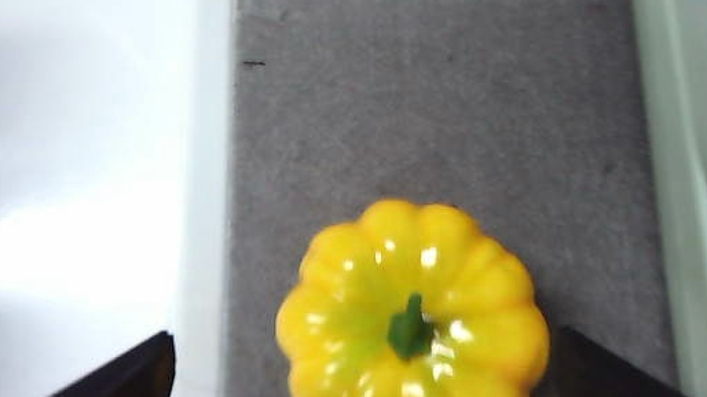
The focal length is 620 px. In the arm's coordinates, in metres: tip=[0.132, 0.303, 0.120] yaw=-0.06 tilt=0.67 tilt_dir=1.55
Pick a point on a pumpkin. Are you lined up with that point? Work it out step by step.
Pumpkin: pixel (411, 334)
Going straight down, the gripper lands at: (372, 360)
Error right in the image ≈ 0.011 m
Error up in the image ≈ 0.007 m
Image right, in the arm's axes = (cos(yaw), sin(yaw)) = (cos(-0.06), sin(-0.06)) = (0.998, -0.060)
Image up, in the arm's axes = (-sin(yaw), cos(yaw)) = (0.060, 0.998)
Move = error right × image right + error up × image up = 0.011 × (0.998, -0.060) + 0.007 × (0.060, 0.998) = (0.011, 0.006) m
New position = tip + move = (0.132, 0.303) + (0.011, 0.006) = (0.143, 0.309) m
Length of the move = √(0.011² + 0.006²) = 0.013 m
Lined up (within 0.02 m)? 0.013 < 0.02, so yes
